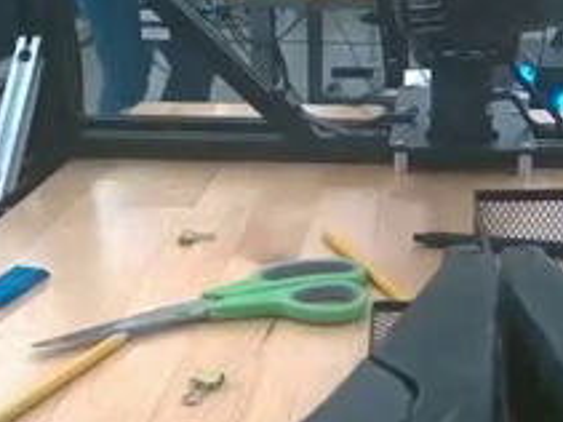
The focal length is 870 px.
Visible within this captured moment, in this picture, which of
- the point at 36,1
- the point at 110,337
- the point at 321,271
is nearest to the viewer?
the point at 110,337

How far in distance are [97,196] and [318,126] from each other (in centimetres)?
19.6

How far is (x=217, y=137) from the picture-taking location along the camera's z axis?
2.569ft

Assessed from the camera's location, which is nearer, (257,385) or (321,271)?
(257,385)

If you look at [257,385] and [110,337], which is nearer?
[257,385]

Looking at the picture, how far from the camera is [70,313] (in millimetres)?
531

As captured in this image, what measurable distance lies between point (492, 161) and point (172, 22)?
0.297 metres

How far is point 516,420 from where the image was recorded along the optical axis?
9.4 cm

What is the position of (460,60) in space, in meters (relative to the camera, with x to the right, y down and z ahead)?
(0.152, -0.128, 0.715)

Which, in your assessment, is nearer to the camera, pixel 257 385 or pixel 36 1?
pixel 257 385

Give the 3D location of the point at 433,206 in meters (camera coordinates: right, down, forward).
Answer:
(0.119, -0.003, 0.662)

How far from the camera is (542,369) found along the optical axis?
0.270 feet

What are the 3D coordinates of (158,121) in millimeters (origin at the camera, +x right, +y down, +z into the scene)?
(-109, -83, 819)

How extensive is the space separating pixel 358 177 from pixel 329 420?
66.7cm

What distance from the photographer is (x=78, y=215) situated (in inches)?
26.68

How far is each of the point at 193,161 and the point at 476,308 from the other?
0.706 meters

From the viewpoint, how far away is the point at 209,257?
593 millimetres

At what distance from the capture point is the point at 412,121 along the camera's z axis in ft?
2.534

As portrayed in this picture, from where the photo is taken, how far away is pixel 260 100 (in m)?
0.757

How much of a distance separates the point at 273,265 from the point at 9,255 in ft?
0.587

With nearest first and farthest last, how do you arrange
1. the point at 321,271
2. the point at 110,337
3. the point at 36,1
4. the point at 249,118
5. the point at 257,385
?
the point at 257,385
the point at 110,337
the point at 321,271
the point at 36,1
the point at 249,118

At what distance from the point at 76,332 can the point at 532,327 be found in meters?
0.446

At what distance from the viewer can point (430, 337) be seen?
3.06 inches
